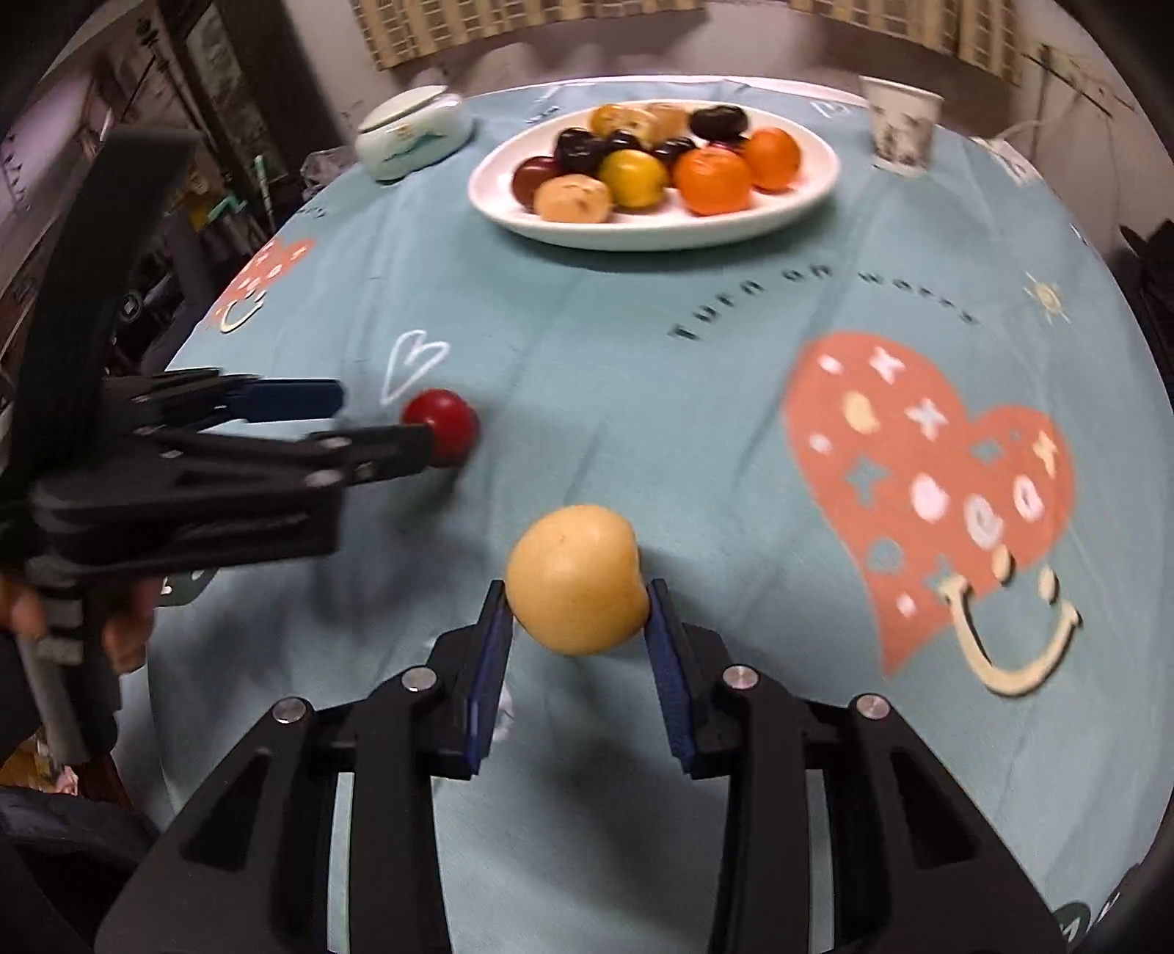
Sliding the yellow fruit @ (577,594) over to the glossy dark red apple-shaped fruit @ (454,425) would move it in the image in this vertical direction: up.
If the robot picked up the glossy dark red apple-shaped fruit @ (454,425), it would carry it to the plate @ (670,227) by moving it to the right in the frame.
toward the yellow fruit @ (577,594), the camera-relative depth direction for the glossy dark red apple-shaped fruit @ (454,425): closer
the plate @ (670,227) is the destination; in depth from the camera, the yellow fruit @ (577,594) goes farther
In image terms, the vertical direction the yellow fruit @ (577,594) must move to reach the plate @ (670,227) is up.
